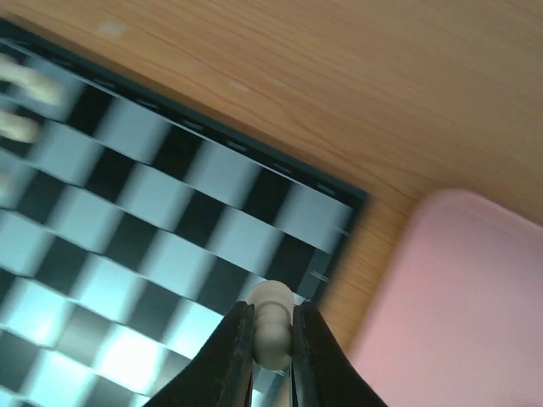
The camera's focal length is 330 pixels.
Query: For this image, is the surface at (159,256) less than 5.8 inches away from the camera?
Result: no
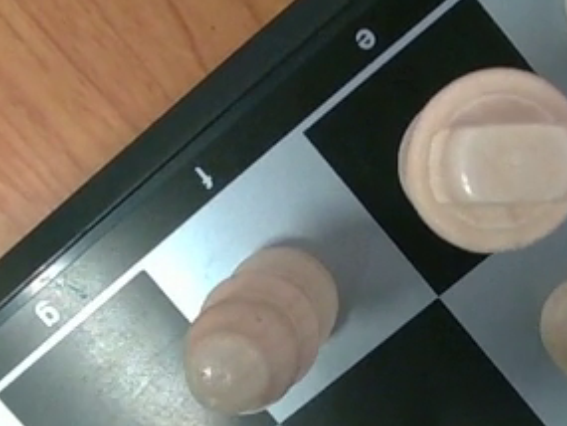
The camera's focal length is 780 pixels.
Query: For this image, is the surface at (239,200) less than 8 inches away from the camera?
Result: yes
